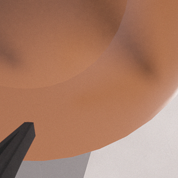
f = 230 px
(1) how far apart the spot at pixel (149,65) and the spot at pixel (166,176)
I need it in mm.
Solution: 97
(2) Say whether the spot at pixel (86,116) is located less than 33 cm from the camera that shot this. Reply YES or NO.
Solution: YES
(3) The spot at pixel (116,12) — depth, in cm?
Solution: 12.2
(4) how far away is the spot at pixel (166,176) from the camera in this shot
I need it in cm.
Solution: 17.1
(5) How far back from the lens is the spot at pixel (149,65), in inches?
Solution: 4.9
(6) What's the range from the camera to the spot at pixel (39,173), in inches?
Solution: 6.9
